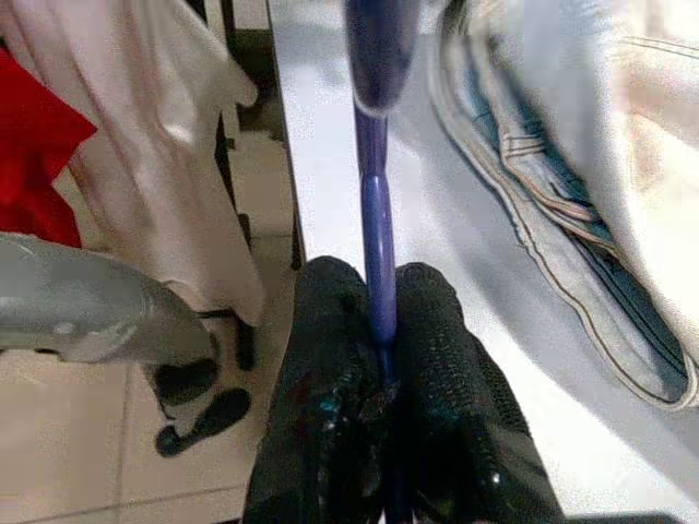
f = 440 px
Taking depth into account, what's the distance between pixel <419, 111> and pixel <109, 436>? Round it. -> approximately 84 cm
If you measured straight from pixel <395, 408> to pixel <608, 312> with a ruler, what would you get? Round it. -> approximately 20 cm
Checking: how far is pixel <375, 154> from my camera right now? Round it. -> approximately 7 cm
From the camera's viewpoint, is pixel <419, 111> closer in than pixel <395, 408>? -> no
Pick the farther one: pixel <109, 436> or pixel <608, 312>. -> pixel <109, 436>
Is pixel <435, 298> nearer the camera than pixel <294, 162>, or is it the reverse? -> pixel <435, 298>
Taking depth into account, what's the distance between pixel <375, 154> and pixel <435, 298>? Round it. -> approximately 3 cm
